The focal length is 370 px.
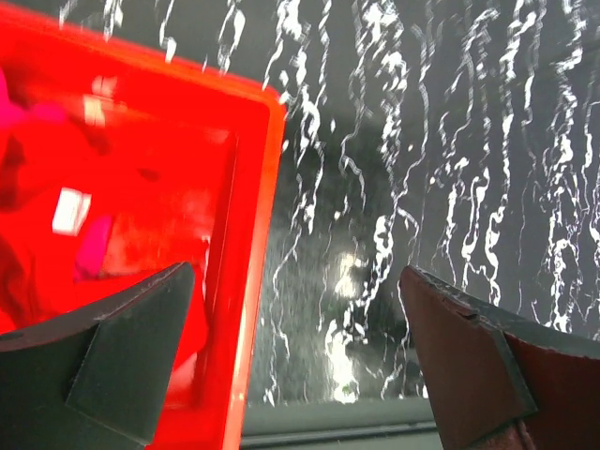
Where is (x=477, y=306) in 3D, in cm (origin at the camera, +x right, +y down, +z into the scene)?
(4.9, 2.2, 10.1)

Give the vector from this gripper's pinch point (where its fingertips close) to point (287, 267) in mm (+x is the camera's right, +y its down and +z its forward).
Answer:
(-12, 20, 218)

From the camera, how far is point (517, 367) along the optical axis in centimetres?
7.1

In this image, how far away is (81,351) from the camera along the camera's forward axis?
0.076 metres

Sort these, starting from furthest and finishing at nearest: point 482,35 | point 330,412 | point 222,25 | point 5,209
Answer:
point 482,35, point 330,412, point 222,25, point 5,209

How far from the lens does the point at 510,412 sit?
73mm

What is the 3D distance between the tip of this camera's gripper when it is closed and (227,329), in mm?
165

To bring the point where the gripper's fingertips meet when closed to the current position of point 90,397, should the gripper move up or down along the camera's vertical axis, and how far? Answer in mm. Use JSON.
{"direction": "down", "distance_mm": 18}

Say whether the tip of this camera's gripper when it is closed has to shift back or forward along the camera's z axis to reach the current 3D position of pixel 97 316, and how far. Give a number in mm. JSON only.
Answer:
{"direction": "back", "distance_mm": 60}

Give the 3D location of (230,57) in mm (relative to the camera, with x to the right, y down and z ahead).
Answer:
(-69, -164, 349)

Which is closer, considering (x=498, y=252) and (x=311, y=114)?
(x=311, y=114)

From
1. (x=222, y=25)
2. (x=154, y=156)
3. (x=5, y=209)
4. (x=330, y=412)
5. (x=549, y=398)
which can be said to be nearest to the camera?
(x=549, y=398)

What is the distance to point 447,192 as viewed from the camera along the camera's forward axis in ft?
1.466

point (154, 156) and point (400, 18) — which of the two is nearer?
point (154, 156)

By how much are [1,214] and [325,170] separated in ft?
0.892

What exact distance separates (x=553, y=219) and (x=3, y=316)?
2.073ft

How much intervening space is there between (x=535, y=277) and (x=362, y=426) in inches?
12.51

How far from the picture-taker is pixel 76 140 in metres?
0.262

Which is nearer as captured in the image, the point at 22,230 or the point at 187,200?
the point at 22,230

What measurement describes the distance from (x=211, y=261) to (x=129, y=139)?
124mm

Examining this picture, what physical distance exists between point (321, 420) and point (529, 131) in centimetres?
46.6

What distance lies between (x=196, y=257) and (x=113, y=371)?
0.243 metres

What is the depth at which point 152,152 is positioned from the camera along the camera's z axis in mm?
311

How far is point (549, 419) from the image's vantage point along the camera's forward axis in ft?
0.208

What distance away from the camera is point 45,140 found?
247 mm

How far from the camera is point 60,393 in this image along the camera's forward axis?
0.227 feet

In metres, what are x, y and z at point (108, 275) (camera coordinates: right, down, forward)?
(-0.159, 0.038, 0.298)
